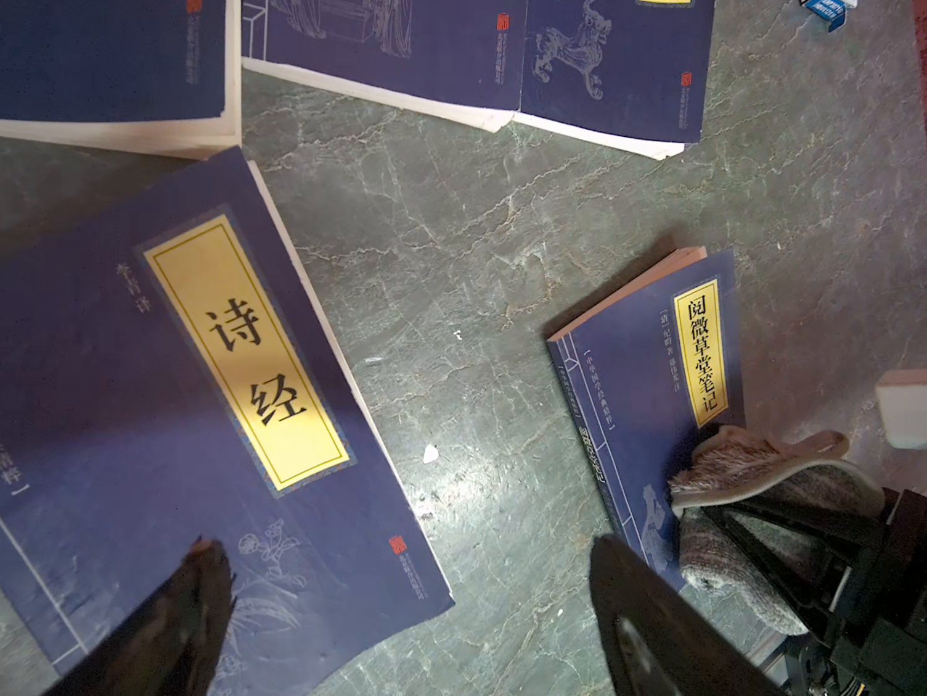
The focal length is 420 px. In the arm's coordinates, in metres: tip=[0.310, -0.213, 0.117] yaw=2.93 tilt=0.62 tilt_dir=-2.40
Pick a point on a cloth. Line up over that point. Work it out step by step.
Cloth: pixel (739, 557)
Going straight down, the gripper lands at: (345, 472)
Error right in the picture ≈ 0.242 m
Error up in the picture ≈ -0.080 m
Picture right, in the arm's axes = (cos(yaw), sin(yaw)) = (cos(2.93), sin(2.93)) = (-0.978, 0.210)
Picture up, in the arm's axes = (-sin(yaw), cos(yaw)) = (-0.210, -0.978)
Move = error right * picture right + error up * picture up = 0.242 * (-0.978, 0.210) + (-0.080) * (-0.210, -0.978) = (-0.220, 0.129) m
New position = tip + move = (0.310, -0.213) + (-0.220, 0.129) = (0.090, -0.084) m
Length of the move = sqrt((-0.220)^2 + 0.129^2) = 0.255 m
Lined up to begin with (within 0.02 m)? 0.255 >= 0.02, so no
